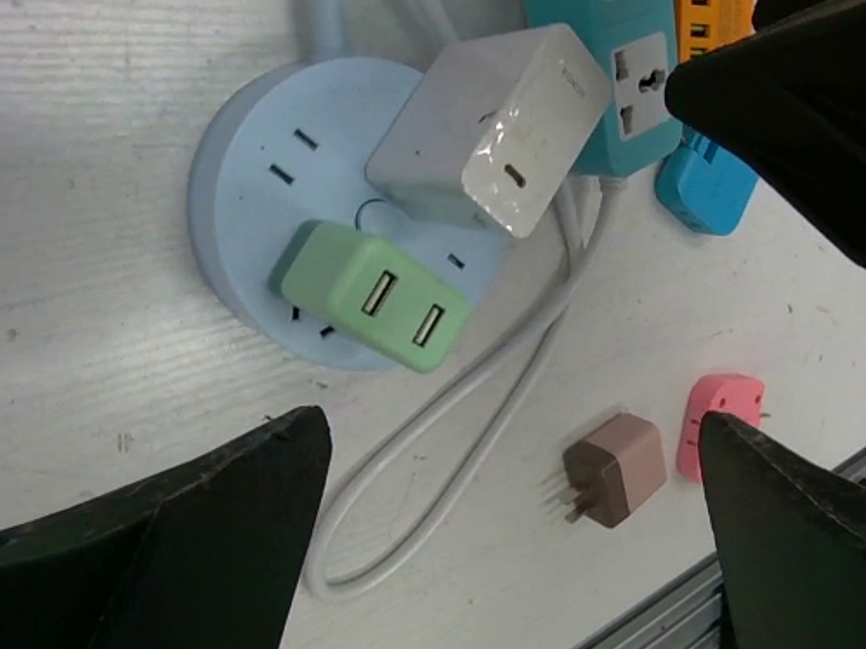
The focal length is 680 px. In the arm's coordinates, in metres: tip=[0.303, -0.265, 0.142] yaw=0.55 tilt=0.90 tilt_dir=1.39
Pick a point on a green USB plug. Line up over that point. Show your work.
Green USB plug: pixel (373, 297)
Going straight down, the gripper lands at: (329, 343)
Error right in the image ~ -0.005 m (measured parallel to the ground, though from here the point appears right of the landing spot)
Error up in the image ~ 0.022 m
Image right, in the arm's axes = (cos(yaw), sin(yaw)) = (cos(0.55), sin(0.55)) = (0.853, 0.523)
Image up, in the arm's axes = (-sin(yaw), cos(yaw)) = (-0.523, 0.853)
Move = error right * image right + error up * image up = -0.005 * (0.853, 0.523) + 0.022 * (-0.523, 0.853) = (-0.016, 0.016) m
Target = tip + move = (0.303, -0.265) + (-0.016, 0.016) = (0.287, -0.249) m
Length of the move = sqrt((-0.016)**2 + 0.016**2) = 0.023 m
Lined up before the move (within 0.02 m)? 0.023 >= 0.02, so no
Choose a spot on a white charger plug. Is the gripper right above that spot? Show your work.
White charger plug: pixel (498, 127)
Going straight down, the gripper lands at: (329, 343)
Error right in the image ~ 0.026 m
Error up in the image ~ 0.065 m
Image right, in the arm's axes = (cos(yaw), sin(yaw)) = (cos(0.55), sin(0.55)) = (0.853, 0.523)
Image up, in the arm's axes = (-sin(yaw), cos(yaw)) = (-0.523, 0.853)
Move = error right * image right + error up * image up = 0.026 * (0.853, 0.523) + 0.065 * (-0.523, 0.853) = (-0.012, 0.069) m
Target = tip + move = (0.303, -0.265) + (-0.012, 0.069) = (0.291, -0.196) m
Length of the move = sqrt((-0.012)**2 + 0.069**2) = 0.070 m
Lined up (within 0.02 m)? 0.070 >= 0.02, so no
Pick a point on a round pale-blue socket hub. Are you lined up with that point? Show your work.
Round pale-blue socket hub: pixel (255, 153)
Going straight down, the gripper lands at: (329, 343)
Error right in the image ~ -0.018 m
Error up in the image ~ 0.059 m
Image right, in the arm's axes = (cos(yaw), sin(yaw)) = (cos(0.55), sin(0.55)) = (0.853, 0.523)
Image up, in the arm's axes = (-sin(yaw), cos(yaw)) = (-0.523, 0.853)
Move = error right * image right + error up * image up = -0.018 * (0.853, 0.523) + 0.059 * (-0.523, 0.853) = (-0.046, 0.041) m
Target = tip + move = (0.303, -0.265) + (-0.046, 0.041) = (0.257, -0.224) m
Length of the move = sqrt((-0.046)**2 + 0.041**2) = 0.062 m
Lined up (within 0.02 m)? 0.062 >= 0.02, so no
